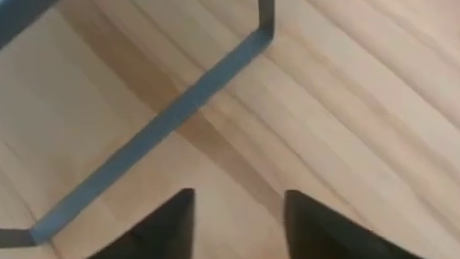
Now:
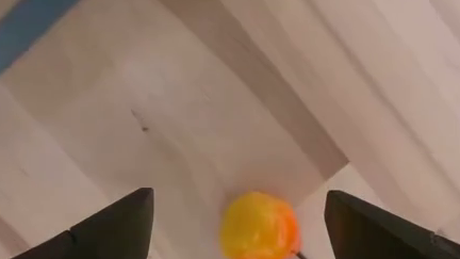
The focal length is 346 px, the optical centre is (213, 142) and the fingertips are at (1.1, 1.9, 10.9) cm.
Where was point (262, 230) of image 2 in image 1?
out of view
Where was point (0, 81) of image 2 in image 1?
[100, 198]
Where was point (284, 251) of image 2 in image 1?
out of view
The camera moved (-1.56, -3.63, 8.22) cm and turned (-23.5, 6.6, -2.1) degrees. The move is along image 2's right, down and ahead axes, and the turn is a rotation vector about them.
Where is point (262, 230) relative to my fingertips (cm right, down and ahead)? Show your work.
In image 1: out of view, so can't triangulate
Depth ≈ 13.0 cm
Right of the camera = (x - centre x) * depth / focal length = (262 - 213) * 13.0 / 346 = 1.8 cm
Down from the camera = (y - centre y) * depth / focal length = (230 - 142) * 13.0 / 346 = 3.3 cm
Offset = (right, down, depth) - fingertips = (1.8, 3.3, 13.0) - (1.1, 1.9, 10.9) = (0.7, 1.4, 2.1) cm
Would the fingertips close on that exact spot? no
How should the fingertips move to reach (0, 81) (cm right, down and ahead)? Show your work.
In image 1: (100, 198)
Lens distortion: small
Corrected for the turn = (100, 198) rotated by (23.5, -6.6, 2.1) degrees = (51, 48)
Parallax in x = 51 - 0 = 51 px
Pixels from centre = 51 - 213 = -162 px
Depth = (focal length * move right - pixels from centre * move ahead) / parallax = (346 * (-1.56) - (-162) * 8.22) / 51 = (-539.76 - (-1331.64)) / 51 = 791.88 / 51 = 15.5 cm
Right of the camera = (x - centre x) * depth / focal length = (0 - 213) * 15.5 / 346 = -9.5 cm
Down from the camera = (y - centre y) * depth / focal length = (81 - 142) * 15.5 / 346 = -2.7 cm
Offset = (right, down, depth) - fingertips = (-9.5, -2.7, 15.5) - (1.1, 1.9, 10.9) = (-10.6, -4.6, 4.6) cm
Would the fingertips close on that exact spot? no
